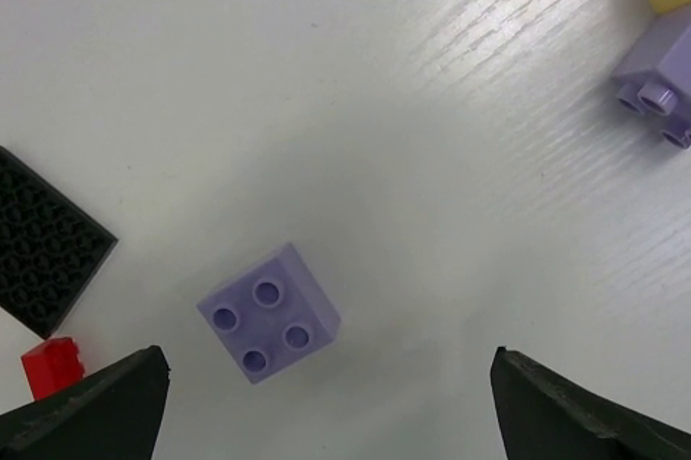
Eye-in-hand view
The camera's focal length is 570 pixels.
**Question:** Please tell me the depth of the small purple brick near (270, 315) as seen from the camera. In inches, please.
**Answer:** I'd estimate 6.7 in.

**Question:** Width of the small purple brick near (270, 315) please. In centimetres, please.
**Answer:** Close to 3.5 cm.

